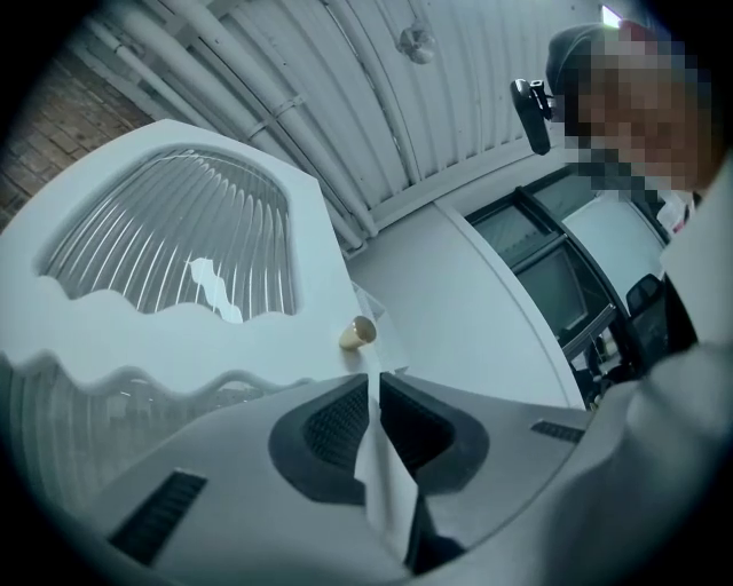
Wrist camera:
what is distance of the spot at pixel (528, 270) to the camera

121.1 centimetres

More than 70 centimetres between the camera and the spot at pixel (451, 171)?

yes

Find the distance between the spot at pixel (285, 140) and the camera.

63.9 centimetres

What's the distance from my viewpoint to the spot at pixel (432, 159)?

129.4 centimetres

